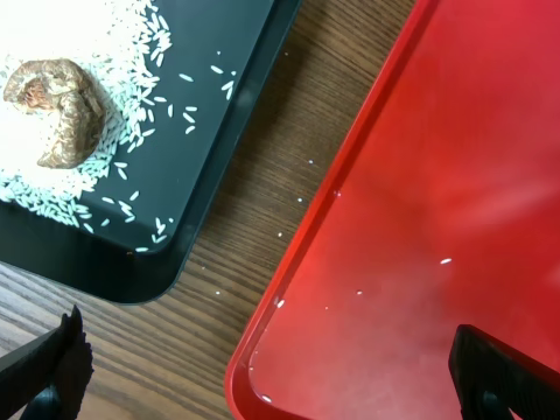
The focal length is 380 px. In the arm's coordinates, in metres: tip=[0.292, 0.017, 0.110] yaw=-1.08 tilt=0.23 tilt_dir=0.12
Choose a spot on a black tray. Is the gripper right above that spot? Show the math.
Black tray: at (89, 261)
Where the gripper would land: (249, 219)
Gap right in the image ≈ -0.081 m
Gap up in the image ≈ -0.016 m
Image right, in the arm's axes = (cos(yaw), sin(yaw)) = (cos(-1.08), sin(-1.08)) = (0.471, -0.882)
Image up, in the arm's axes = (-sin(yaw), cos(yaw)) = (0.882, 0.471)
Move = gap right × image right + gap up × image up = -0.081 × (0.471, -0.882) + (-0.016) × (0.882, 0.471) = (-0.052, 0.064) m
New position = tip + move = (0.292, 0.017) + (-0.052, 0.064) = (0.240, 0.081) m
Distance to move = √((-0.052)² + 0.064²) = 0.082 m
Lined up (within 0.02 m)? 0.082 ≥ 0.02, so no
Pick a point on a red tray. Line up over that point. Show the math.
Red tray: at (473, 223)
Where the gripper would land: (249, 219)
Gap right in the image ≈ 0.133 m
Gap up in the image ≈ -0.003 m
Image right, in the arm's axes = (cos(yaw), sin(yaw)) = (cos(-1.08), sin(-1.08)) = (0.471, -0.882)
Image up, in the arm's axes = (-sin(yaw), cos(yaw)) = (0.882, 0.471)
Move = gap right × image right + gap up × image up = 0.133 × (0.471, -0.882) + (-0.003) × (0.882, 0.471) = (0.060, -0.119) m
New position = tip + move = (0.292, 0.017) + (0.060, -0.119) = (0.352, -0.102) m
Distance to move = √(0.060² + (-0.119)²) = 0.133 m
Already lined up (within 0.02 m)? 0.133 ≥ 0.02, so no
